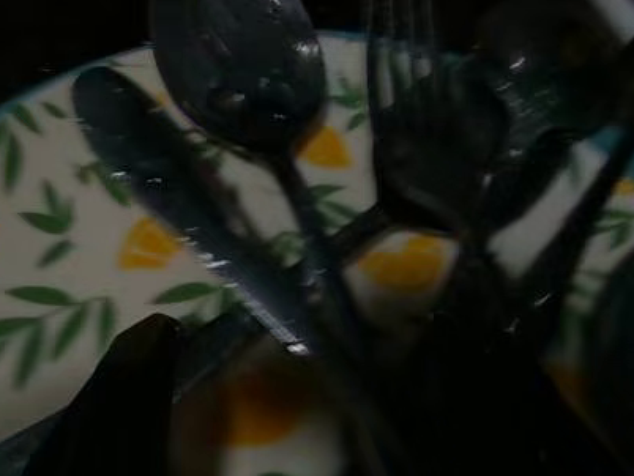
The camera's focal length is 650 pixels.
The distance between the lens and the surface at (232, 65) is 0.155 m.
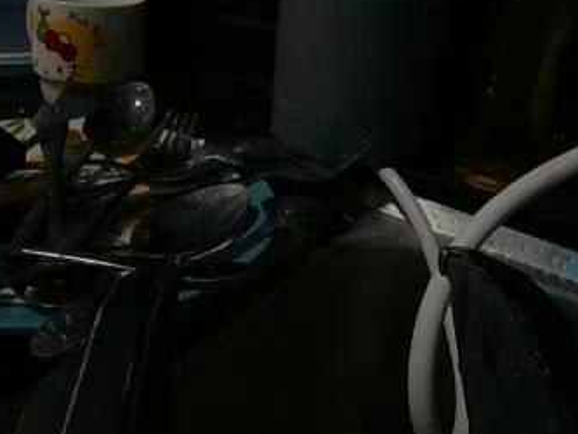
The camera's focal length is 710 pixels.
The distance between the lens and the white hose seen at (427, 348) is 0.314 m.
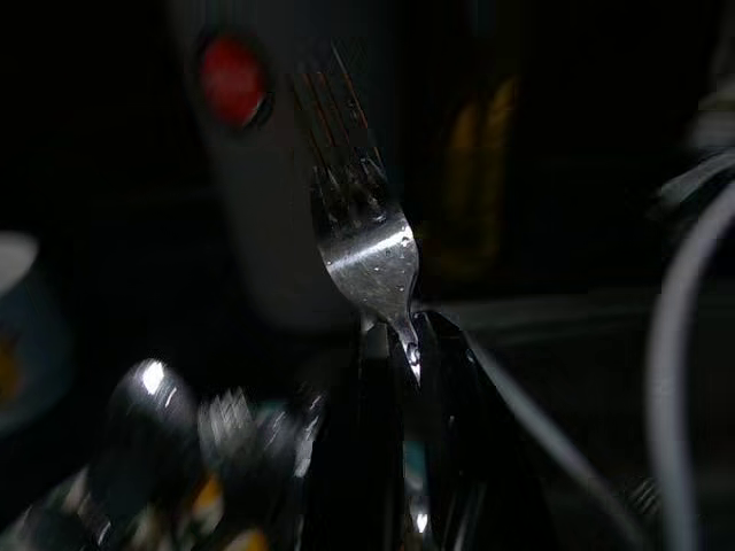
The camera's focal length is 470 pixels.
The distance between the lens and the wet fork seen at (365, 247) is 0.109 m.
